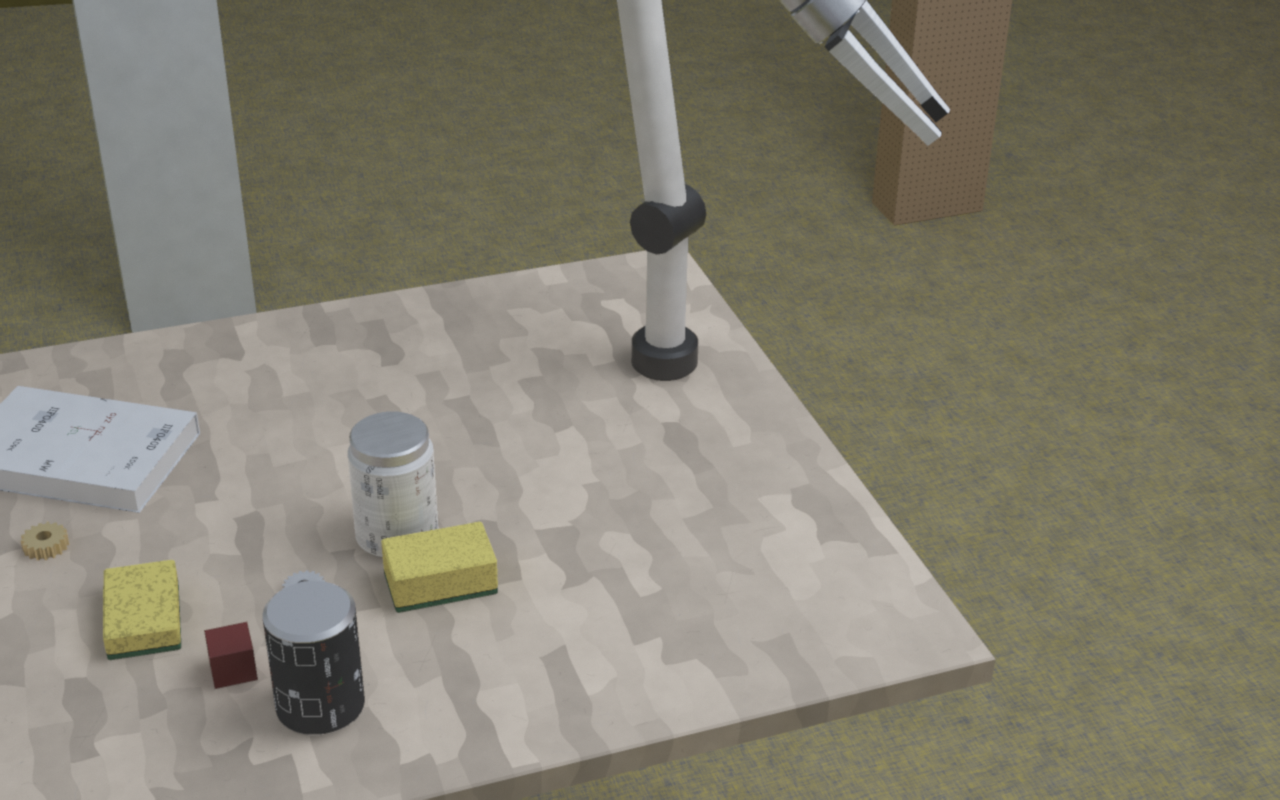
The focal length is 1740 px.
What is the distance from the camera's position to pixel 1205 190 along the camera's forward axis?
12.661ft

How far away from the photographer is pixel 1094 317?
11.167 feet

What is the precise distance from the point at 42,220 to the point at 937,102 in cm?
259.6

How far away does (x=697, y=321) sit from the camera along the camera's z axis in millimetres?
1978

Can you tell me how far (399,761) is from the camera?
1.410m

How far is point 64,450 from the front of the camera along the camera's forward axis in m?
1.710

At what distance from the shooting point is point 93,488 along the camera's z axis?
1.671 m

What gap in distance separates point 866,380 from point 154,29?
1406 mm

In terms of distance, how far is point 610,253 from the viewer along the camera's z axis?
3586 mm

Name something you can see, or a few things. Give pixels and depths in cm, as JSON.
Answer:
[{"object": "sponge", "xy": [141, 610], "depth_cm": 151.7}, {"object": "gear", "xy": [44, 541], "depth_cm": 161.5}]

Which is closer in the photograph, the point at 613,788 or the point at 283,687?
the point at 283,687

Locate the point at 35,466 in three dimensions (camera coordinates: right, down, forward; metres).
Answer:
(-0.586, 0.064, 1.688)

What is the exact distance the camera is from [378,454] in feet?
5.096

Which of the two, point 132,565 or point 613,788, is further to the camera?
point 613,788

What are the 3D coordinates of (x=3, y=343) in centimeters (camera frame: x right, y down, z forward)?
(-119.5, -10.6, 327.0)

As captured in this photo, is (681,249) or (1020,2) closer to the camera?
(681,249)

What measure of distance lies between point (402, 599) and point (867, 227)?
2.319 meters

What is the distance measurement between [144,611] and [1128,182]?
2895 mm
